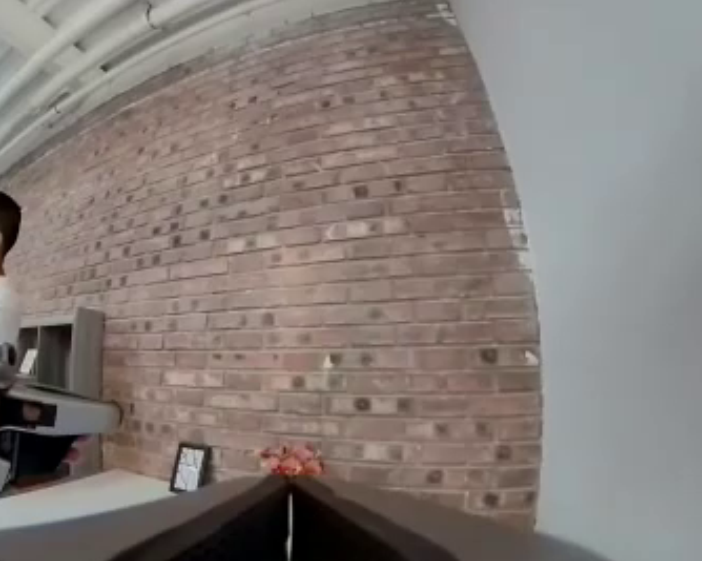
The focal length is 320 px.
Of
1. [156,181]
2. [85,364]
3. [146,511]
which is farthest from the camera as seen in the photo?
[156,181]

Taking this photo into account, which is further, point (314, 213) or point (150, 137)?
point (150, 137)

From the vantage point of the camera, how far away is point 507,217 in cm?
84.0

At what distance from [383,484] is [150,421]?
2.547ft

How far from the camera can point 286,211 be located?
953mm

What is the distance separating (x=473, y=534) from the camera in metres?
0.062

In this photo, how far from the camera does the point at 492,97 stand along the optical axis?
92.0 cm

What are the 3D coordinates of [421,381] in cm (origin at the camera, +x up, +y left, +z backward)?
(-24.6, -18.1, -76.6)

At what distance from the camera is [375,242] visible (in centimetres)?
87.8

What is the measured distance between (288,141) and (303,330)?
25.11 inches

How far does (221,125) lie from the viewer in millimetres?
1110

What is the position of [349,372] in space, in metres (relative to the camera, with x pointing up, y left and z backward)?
(-0.238, -0.002, -0.797)

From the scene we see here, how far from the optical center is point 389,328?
812 millimetres

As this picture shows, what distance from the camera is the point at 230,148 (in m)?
1.067

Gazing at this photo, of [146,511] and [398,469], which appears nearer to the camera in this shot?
[146,511]

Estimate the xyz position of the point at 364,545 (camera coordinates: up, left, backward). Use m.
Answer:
(-0.064, -0.006, -0.062)

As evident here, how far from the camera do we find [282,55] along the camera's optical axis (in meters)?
1.159

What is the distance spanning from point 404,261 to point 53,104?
7.074ft

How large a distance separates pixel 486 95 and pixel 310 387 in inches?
41.06

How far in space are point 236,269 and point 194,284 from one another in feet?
0.535

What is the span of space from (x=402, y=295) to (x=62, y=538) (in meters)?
0.817

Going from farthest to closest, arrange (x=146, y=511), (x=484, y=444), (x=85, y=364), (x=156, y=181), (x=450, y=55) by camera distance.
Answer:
(x=156, y=181)
(x=450, y=55)
(x=85, y=364)
(x=484, y=444)
(x=146, y=511)

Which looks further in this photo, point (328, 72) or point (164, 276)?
point (328, 72)
